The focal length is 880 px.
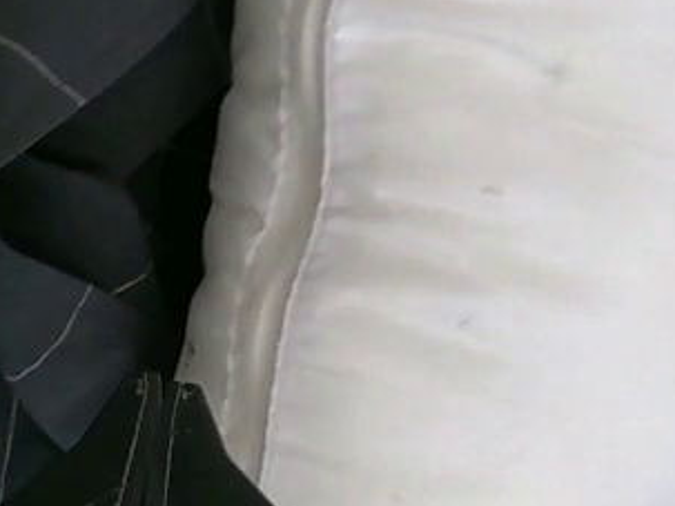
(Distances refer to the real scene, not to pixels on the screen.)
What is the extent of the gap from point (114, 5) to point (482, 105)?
0.10 metres

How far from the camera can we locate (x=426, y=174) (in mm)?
220

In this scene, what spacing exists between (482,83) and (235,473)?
15.1cm

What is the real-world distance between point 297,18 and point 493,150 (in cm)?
5.8

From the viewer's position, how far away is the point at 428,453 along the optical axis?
0.22 meters

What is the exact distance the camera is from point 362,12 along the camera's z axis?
219 millimetres

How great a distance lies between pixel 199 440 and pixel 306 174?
111 mm

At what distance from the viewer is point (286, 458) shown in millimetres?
206

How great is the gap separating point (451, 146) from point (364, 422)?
0.07 m

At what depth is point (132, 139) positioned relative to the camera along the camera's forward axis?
10.84 inches

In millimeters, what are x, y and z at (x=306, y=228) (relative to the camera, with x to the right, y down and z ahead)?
(-8, -6, 212)

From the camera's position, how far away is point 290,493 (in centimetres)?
20.6

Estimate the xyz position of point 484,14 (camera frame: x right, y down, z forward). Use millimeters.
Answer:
(35, -59, 229)

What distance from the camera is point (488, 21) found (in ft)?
0.75

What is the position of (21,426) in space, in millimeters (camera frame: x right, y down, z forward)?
(-104, 57, 277)

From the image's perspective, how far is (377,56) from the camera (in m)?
0.22

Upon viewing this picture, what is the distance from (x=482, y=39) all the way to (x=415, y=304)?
68 millimetres

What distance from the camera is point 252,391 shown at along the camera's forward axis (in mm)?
207
